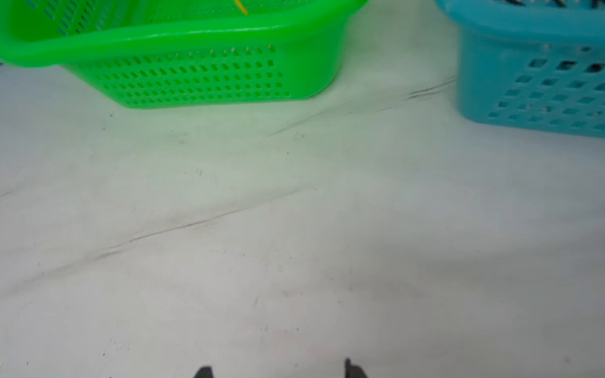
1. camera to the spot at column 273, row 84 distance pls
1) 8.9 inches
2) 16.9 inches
1
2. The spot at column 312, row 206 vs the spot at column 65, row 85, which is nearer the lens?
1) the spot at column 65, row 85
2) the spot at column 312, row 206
2
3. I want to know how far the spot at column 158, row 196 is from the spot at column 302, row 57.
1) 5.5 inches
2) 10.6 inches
1
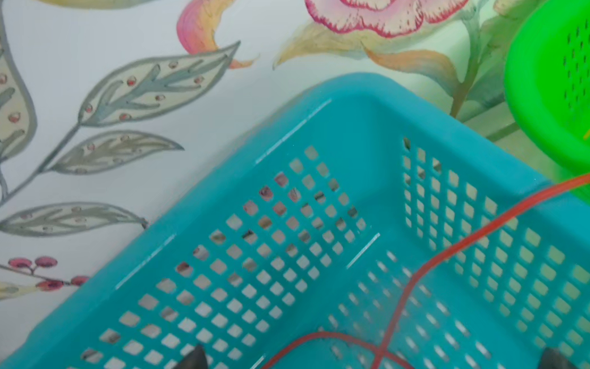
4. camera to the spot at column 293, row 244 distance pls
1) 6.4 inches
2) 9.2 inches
2
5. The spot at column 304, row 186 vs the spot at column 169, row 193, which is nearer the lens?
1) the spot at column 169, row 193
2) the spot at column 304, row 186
2
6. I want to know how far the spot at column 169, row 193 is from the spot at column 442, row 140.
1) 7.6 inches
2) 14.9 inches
1
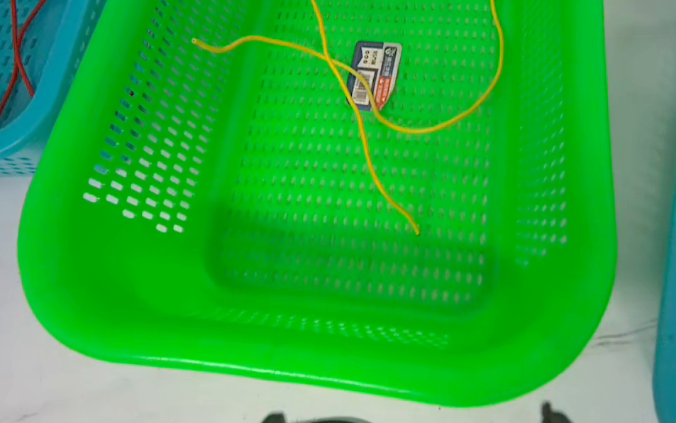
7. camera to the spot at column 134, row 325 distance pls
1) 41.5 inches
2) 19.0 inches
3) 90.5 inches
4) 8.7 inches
4
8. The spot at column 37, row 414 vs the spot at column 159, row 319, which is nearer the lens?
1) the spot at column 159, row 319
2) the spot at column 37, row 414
1
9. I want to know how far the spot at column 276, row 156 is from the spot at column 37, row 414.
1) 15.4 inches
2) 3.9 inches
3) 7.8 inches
3
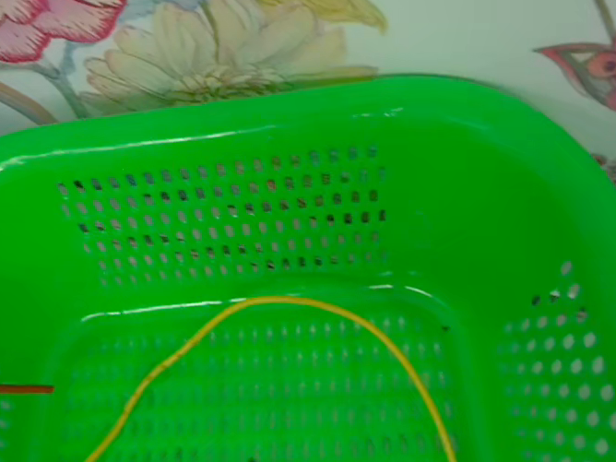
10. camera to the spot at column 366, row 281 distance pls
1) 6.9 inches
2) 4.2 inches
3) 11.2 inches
3
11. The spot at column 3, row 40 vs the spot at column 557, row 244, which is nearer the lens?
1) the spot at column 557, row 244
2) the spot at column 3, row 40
1
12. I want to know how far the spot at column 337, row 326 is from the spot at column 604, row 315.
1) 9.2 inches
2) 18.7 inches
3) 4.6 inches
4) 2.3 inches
3
